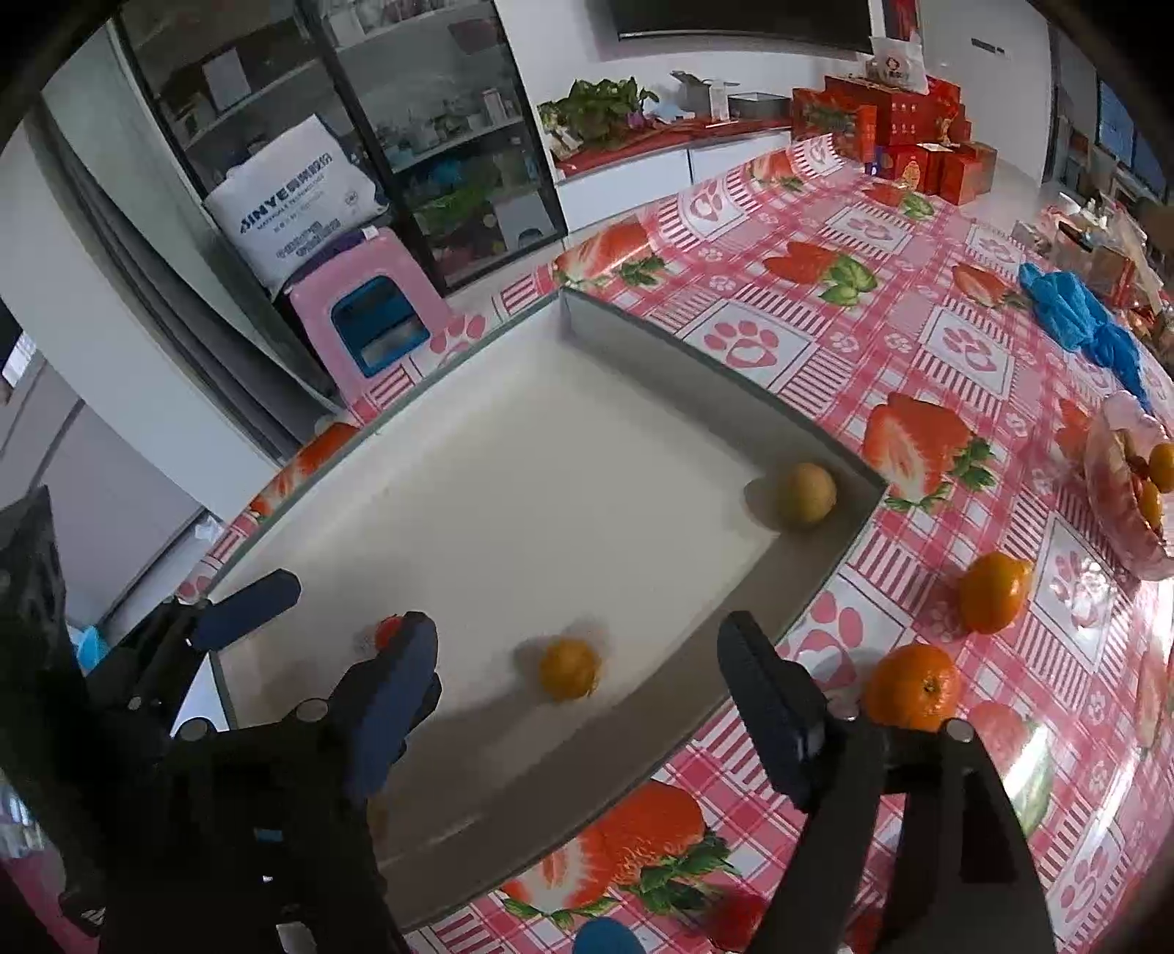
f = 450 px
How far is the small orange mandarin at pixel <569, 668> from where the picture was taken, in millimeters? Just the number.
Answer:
157
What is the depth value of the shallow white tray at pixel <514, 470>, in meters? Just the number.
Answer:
0.228
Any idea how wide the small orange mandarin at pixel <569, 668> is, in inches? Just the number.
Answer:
0.9
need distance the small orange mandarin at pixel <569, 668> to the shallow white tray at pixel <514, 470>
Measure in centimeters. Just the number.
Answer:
10.8
